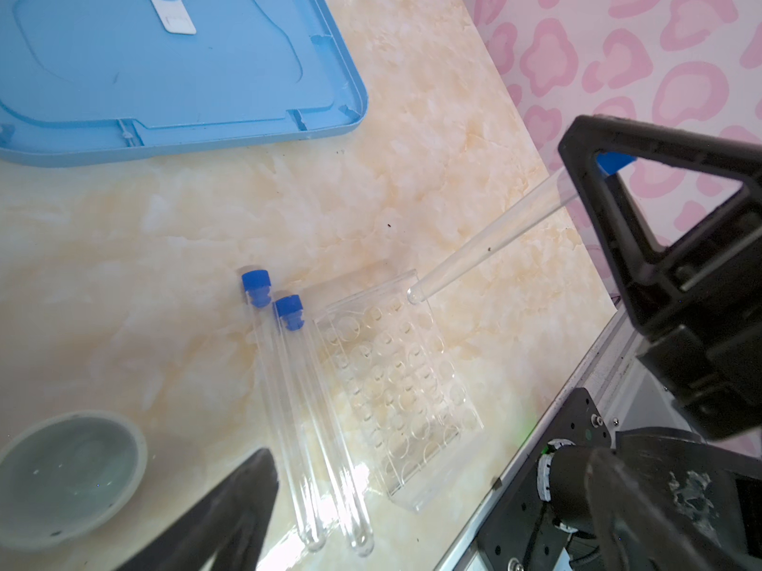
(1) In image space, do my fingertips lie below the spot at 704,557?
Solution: No.
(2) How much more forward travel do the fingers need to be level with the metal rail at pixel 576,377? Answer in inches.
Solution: 8.9 in or so.
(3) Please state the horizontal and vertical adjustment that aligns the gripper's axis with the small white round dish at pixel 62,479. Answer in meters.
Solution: Move 0.157 m to the left and 0.044 m down.
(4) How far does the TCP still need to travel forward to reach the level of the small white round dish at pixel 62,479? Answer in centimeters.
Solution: About 2.8 cm.
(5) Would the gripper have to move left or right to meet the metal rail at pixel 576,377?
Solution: Pretty sure it's right.
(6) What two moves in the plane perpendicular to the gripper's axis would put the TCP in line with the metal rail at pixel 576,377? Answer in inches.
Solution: The sideways and vertical offset from the gripper's axis to the metal rail at pixel 576,377 is 7.0 in to the right and 6.7 in down.
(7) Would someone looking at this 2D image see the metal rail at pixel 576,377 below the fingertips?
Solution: No.
